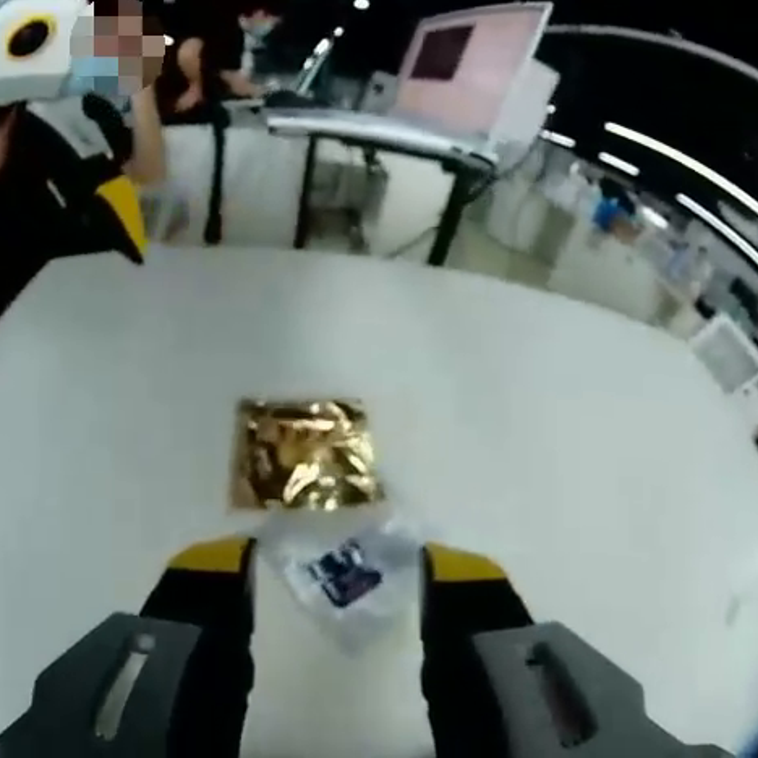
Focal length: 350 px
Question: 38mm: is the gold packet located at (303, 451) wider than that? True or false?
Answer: true

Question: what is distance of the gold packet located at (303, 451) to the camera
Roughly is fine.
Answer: 15cm

